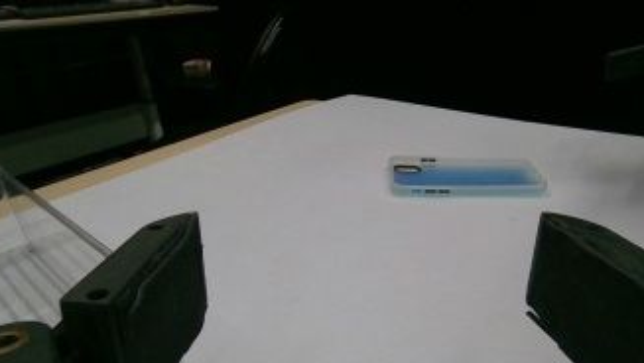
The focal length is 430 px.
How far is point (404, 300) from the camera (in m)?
0.28
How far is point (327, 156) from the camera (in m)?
0.50
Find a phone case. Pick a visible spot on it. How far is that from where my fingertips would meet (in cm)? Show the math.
Where the fingertips would meet: at (376, 244), depth ~ 11.2 cm
Phone case: at (467, 176), depth ~ 43.3 cm
Forward = object depth - fingertip depth = 43.3 - 11.2 = 32.1 cm
Right of the fingertips ~ 12.1 cm
Down from the fingertips ~ -6.3 cm
Distance = sqrt(forward**2 + right**2 + down**2) = sqrt(32.1**2 + 12.1**2 + (-6.3)**2) = 34.9 cm
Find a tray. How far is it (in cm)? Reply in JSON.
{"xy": [10, 287], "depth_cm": 30.3}
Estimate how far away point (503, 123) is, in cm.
58.7
